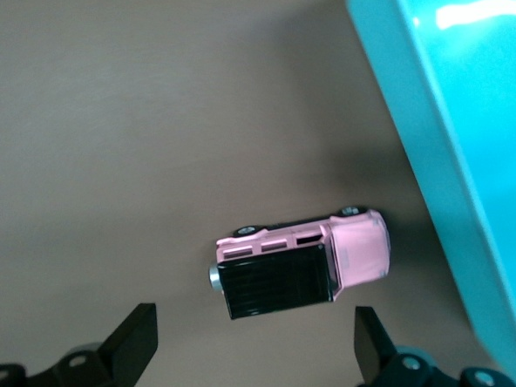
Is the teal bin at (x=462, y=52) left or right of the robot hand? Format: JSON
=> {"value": "right"}
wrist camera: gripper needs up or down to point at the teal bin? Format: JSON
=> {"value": "up"}
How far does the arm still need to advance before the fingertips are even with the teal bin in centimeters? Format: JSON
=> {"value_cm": 9.3}
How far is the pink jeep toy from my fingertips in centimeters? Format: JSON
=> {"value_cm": 6.6}
